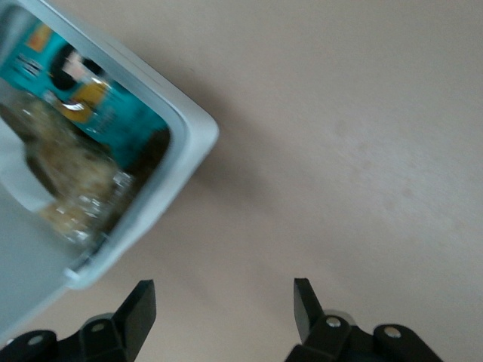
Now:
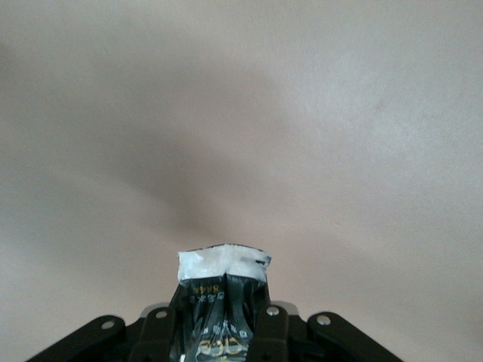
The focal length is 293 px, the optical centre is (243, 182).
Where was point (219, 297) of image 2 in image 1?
moved
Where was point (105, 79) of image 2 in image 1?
[371, 234]
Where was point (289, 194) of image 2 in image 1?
out of view
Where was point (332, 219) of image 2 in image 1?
out of view
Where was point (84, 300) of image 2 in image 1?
out of view
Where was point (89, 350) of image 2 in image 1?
on the gripper
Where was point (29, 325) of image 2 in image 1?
out of view
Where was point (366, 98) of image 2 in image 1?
out of view
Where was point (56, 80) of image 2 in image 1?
[327, 227]
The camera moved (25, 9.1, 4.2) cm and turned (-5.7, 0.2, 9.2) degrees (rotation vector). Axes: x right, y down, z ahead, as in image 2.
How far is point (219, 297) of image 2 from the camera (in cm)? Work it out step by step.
Same point in image 1: it moved, so can't triangulate
Estimated depth: about 13.5 cm
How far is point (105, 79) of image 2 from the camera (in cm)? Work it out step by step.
Same point in image 1: (371, 234)
Lens distortion: small
With the camera's turn undone = (371, 234) rotated by (5.7, -0.2, -9.2) degrees = (373, 184)
Parallax in x = 373 - 105 = 268 px
Pixels from centre = 373 - 243 = 130 px
Depth = (focal length * move right - pixels from centre * move ahead) / parallax = (293 * 25 - 130 * 4.2) / 268 = (7325 - 546) / 268 = 6779 / 268 = 25.3 cm
